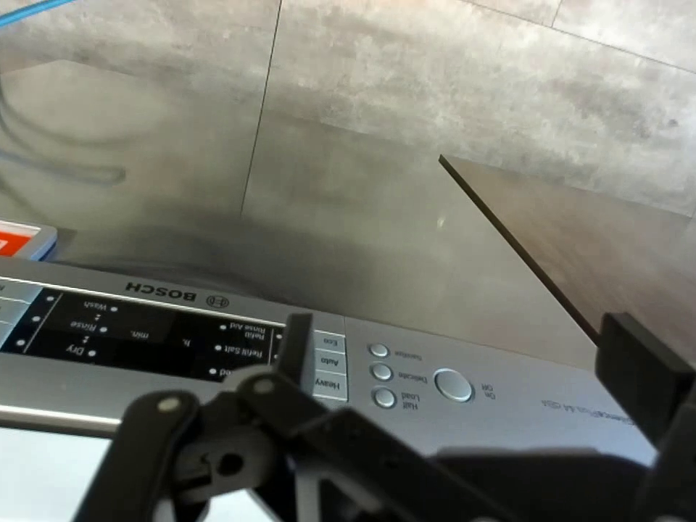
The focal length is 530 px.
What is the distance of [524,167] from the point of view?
3.380ft

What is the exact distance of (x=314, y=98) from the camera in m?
0.952

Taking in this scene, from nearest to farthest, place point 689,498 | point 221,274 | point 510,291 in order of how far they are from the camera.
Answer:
point 689,498 → point 221,274 → point 510,291

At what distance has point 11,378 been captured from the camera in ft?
0.701

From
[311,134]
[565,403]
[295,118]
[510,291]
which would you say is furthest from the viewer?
[295,118]

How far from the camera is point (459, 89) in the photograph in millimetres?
961

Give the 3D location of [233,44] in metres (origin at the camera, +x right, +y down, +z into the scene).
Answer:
(-0.192, -0.366, 0.906)

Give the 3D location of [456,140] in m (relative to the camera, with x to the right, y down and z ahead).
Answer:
(0.205, -0.228, 1.000)

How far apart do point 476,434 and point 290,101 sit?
806 millimetres

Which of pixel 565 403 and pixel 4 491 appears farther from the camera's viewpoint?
pixel 565 403

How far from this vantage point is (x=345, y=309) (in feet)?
1.144

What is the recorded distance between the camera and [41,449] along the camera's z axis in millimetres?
192

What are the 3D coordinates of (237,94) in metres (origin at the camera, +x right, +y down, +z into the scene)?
(-0.194, -0.292, 0.940)

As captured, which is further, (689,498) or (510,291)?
(510,291)

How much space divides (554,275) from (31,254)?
0.438m

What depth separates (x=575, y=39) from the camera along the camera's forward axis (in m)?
0.934

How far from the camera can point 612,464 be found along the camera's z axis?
0.092m

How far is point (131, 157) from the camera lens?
51.8 cm

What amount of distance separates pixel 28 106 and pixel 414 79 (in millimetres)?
610

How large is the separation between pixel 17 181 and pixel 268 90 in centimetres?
60.2

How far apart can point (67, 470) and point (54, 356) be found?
5.9 cm

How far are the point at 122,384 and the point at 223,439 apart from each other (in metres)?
0.133

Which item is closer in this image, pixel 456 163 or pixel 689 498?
pixel 689 498
